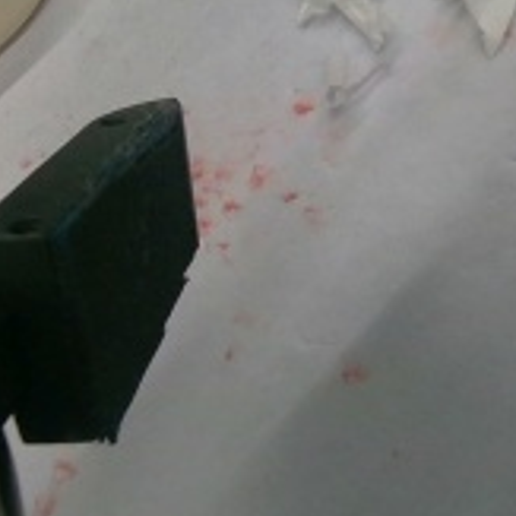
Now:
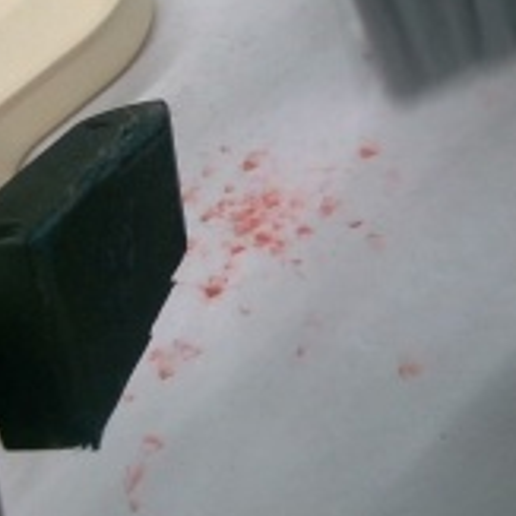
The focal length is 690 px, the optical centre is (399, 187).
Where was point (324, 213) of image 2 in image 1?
[254, 185]
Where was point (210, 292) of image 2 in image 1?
hidden
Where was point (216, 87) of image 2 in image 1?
[131, 37]
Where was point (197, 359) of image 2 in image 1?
hidden
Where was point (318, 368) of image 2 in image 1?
[249, 374]
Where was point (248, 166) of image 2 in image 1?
hidden
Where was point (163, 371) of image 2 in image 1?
hidden
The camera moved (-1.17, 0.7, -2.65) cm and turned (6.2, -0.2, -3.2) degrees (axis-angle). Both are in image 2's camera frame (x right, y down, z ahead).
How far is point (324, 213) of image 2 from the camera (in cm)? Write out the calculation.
In image 1: (254, 185)
Lens distortion: small
With the camera's turn undone = (254, 185) rotated by (-6.2, 0.2, 3.2) degrees = (254, 252)
Disparity in x = 254 - 324 = -70 px
Pixels from centre = 254 - 399 = -145 px
Depth = (focal length * move right - pixels from centre * move ahead) / disparity = (690 * (-1.17) - (-145) * (-2.65)) / (-70) = (-807.3 - 384.25) / (-70) = -1191.55 / (-70) = 17.0 cm
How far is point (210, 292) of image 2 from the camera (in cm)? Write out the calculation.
In image 1: hidden, so can't triangulate
Depth ~ 16.5 cm
